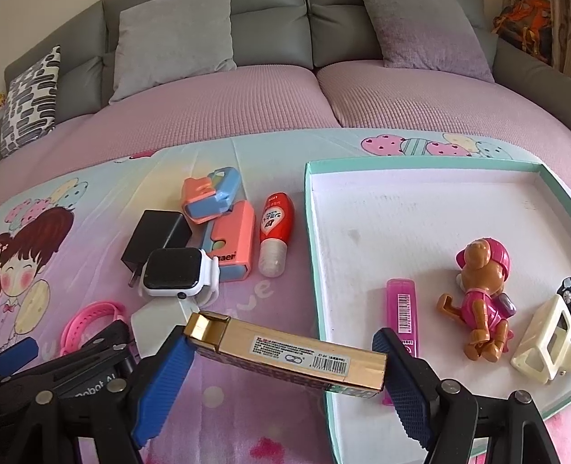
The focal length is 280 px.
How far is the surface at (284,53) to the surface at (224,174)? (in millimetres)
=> Approximately 734 millimetres.
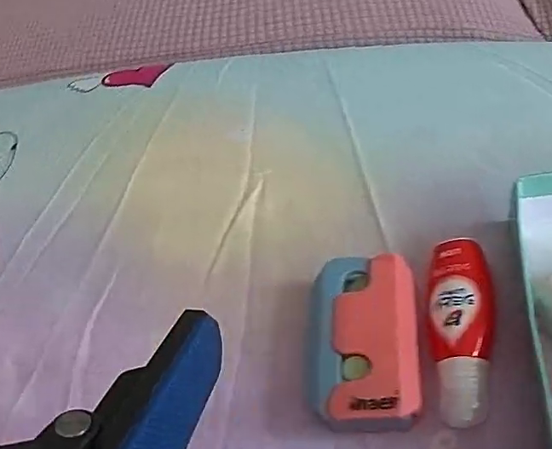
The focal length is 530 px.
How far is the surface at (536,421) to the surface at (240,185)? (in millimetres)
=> Approximately 177 millimetres.
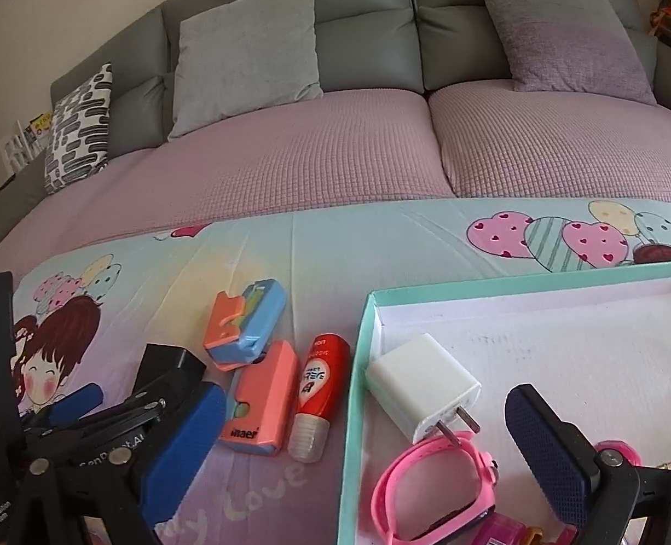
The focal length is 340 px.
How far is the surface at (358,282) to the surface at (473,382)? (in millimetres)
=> Approximately 123 millimetres.
